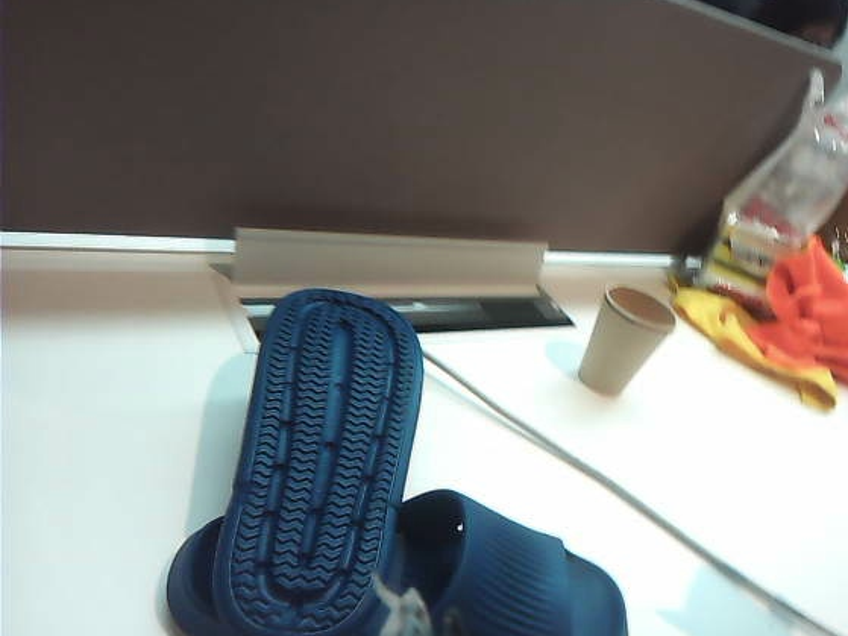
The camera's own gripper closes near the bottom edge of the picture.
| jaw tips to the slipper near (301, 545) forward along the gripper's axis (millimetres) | 216 |
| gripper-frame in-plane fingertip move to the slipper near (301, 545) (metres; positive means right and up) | [-0.10, -0.19] |
